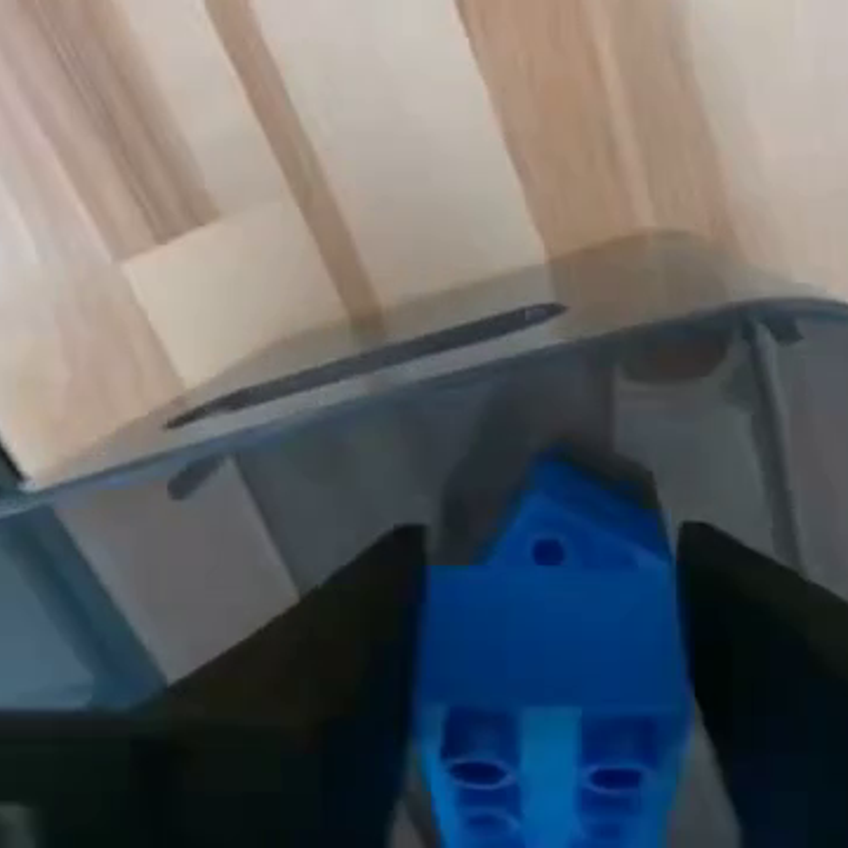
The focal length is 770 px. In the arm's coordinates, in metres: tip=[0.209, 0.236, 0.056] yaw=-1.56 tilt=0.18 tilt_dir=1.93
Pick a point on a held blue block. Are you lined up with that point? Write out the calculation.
Held blue block: pixel (545, 618)
Spot straight below the gripper: (553, 557)
Error right in the image ≈ 0.001 m
Error up in the image ≈ 0.001 m
Image right, in the arm's axes = (cos(yaw), sin(yaw)) = (cos(-1.56), sin(-1.56)) = (0.011, -1.000)
Image up, in the arm's axes = (-sin(yaw), cos(yaw)) = (1.000, 0.011)
Move = error right × image right + error up × image up = 0.001 × (0.011, -1.000) + 0.001 × (1.000, 0.011) = (0.001, -0.001) m
Target = tip + move = (0.209, 0.236) + (0.001, -0.001) = (0.210, 0.235) m
Distance to move = √(0.001² + (-0.001)²) = 0.001 m
Lined up (within 0.02 m)? 0.001 < 0.02, so yes
